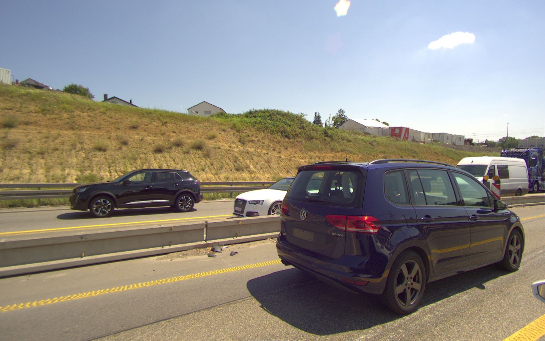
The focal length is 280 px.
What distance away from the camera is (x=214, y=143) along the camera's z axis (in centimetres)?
2270

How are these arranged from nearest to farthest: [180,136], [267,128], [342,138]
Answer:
[180,136], [267,128], [342,138]

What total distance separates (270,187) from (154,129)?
2009cm

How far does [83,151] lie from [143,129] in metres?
4.87

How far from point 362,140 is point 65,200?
102 feet

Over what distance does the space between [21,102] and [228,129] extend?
14.4 m

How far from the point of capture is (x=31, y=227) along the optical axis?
686cm

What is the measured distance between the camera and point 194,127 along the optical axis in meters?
23.9

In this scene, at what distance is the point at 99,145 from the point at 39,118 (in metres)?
4.29

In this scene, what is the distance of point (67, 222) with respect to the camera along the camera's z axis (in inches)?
300

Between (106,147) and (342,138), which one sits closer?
(106,147)

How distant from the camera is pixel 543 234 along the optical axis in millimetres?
7074

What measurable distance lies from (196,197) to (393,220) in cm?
867

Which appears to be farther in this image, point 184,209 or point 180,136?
point 180,136

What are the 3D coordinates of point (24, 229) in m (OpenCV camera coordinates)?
(-6.01, 1.31, 6.72)

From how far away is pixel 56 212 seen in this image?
361 inches

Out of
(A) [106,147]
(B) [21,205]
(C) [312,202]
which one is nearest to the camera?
(C) [312,202]

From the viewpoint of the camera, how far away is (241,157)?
22.4 m

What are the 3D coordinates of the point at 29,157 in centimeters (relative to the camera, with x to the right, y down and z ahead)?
(-1287, -76, 1470)

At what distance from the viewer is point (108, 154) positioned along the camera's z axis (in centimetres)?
1713

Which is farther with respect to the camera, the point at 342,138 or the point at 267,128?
the point at 342,138

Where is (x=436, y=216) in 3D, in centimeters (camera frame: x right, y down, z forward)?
(191, 50, 331)

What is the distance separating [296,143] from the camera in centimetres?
2833
